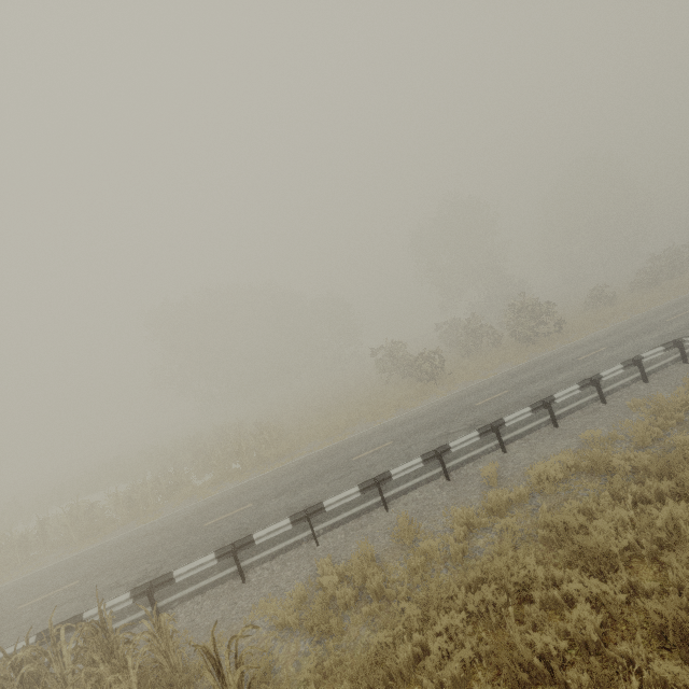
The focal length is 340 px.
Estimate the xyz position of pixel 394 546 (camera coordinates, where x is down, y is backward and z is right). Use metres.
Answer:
(4.66, -7.96, 1.16)

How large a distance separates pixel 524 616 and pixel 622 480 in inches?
144

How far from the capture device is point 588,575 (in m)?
5.53

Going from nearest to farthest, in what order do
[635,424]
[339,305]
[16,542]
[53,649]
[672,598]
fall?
[672,598] → [53,649] → [635,424] → [16,542] → [339,305]

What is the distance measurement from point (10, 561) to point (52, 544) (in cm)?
162

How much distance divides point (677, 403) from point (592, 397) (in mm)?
2971

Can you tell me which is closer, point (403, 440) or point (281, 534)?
point (281, 534)

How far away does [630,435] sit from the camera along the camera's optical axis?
8.65m

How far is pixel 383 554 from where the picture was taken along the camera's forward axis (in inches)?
307

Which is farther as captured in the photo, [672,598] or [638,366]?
[638,366]

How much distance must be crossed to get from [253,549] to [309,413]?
58.3 ft

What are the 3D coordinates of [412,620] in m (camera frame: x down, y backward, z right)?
(4.63, -5.78, 1.15)

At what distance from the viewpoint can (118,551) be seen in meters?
12.7

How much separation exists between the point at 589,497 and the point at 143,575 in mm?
12133

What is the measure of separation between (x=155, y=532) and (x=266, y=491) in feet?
14.9

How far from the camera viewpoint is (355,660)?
18.6 ft

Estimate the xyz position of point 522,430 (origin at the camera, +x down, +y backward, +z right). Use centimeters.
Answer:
(279, -1125, 582)

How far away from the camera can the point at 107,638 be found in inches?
241

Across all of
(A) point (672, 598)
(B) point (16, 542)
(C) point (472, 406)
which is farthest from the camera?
(B) point (16, 542)

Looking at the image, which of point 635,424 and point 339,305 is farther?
point 339,305

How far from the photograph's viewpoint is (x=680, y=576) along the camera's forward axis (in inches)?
193

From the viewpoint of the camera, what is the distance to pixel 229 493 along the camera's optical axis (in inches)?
591
